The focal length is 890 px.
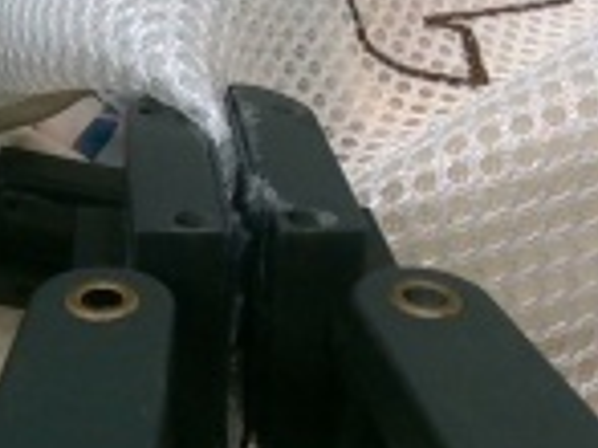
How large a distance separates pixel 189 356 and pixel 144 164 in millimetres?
23

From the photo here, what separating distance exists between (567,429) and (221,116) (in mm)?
68

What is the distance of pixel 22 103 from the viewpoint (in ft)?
0.536

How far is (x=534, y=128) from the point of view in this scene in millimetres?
124

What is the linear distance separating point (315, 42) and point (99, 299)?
106 millimetres

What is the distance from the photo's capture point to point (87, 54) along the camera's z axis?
0.467 feet

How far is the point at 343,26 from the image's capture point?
0.580ft

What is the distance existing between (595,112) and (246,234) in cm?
5.8

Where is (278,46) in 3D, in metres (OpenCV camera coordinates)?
(-0.004, -0.033, 0.165)

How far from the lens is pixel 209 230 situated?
3.37 inches

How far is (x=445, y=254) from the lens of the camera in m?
0.123

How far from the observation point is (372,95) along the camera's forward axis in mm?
176

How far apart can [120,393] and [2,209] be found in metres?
0.108

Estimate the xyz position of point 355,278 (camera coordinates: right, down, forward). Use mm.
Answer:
(5, 5, 86)

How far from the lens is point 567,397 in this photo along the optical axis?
0.069 meters

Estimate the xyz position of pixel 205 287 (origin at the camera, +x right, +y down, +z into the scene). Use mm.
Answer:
(-9, 6, 86)

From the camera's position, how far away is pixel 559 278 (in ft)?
0.432
